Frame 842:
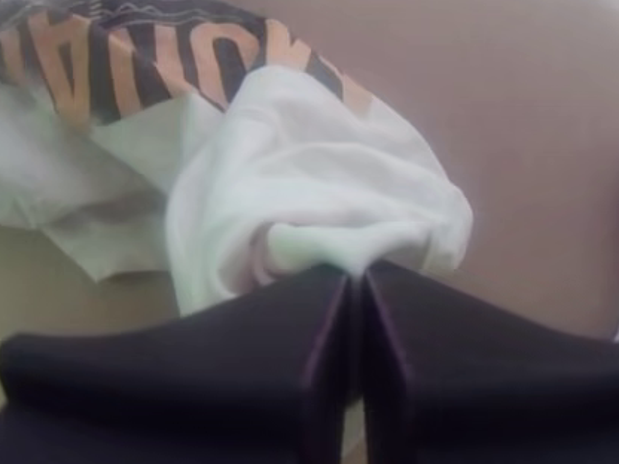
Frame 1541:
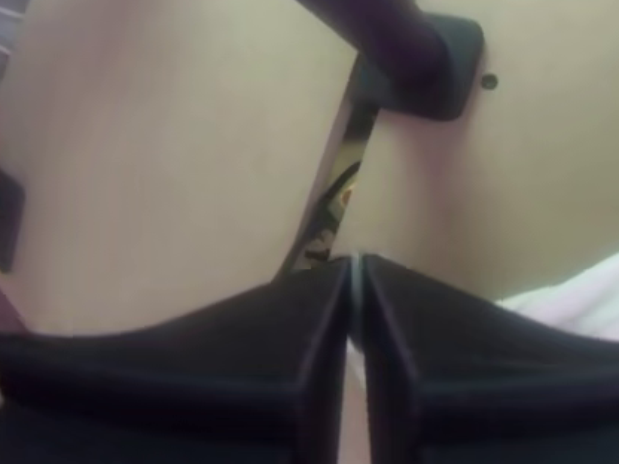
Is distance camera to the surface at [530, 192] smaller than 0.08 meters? no
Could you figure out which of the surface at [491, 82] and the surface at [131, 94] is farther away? The farther one is the surface at [131, 94].
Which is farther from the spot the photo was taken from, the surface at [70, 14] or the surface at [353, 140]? The surface at [70, 14] is further away.
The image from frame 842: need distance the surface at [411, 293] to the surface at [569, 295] approx 0.279 meters
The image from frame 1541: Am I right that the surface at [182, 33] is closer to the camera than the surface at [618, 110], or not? no
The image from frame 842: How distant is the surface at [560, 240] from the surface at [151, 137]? My estimate is 0.262 meters.
